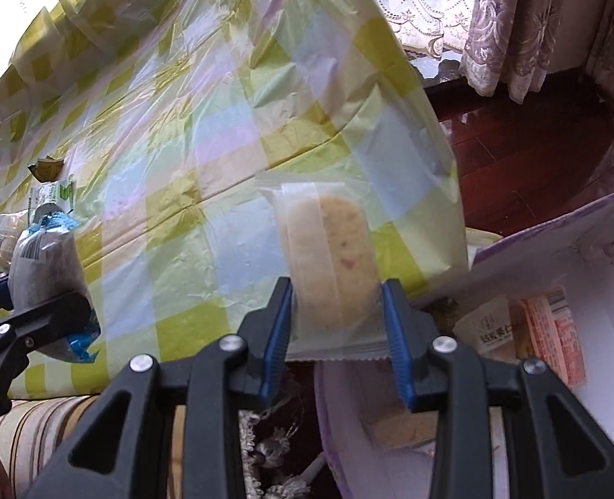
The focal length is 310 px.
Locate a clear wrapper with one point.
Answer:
[329, 267]

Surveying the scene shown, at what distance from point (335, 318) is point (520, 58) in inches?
40.30

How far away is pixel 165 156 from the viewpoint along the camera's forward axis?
250 millimetres

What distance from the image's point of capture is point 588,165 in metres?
0.778

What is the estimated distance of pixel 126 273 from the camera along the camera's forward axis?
20.9 cm

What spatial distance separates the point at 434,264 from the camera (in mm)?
160

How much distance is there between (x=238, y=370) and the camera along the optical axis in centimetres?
7.9

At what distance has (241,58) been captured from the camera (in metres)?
0.269

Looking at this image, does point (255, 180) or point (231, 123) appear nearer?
point (255, 180)

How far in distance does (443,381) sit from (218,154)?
224 mm

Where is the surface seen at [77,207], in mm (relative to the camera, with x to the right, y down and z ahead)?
(-250, -34, 262)

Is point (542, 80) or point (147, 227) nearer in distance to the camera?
point (147, 227)

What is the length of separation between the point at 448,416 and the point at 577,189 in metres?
1.194

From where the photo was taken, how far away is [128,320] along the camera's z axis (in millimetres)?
193

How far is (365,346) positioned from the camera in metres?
0.120

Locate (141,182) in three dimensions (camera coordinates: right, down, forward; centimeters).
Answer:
(-15.3, -5.5, 24.5)

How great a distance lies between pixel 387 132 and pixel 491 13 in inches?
32.95

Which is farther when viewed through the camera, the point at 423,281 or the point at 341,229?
the point at 423,281
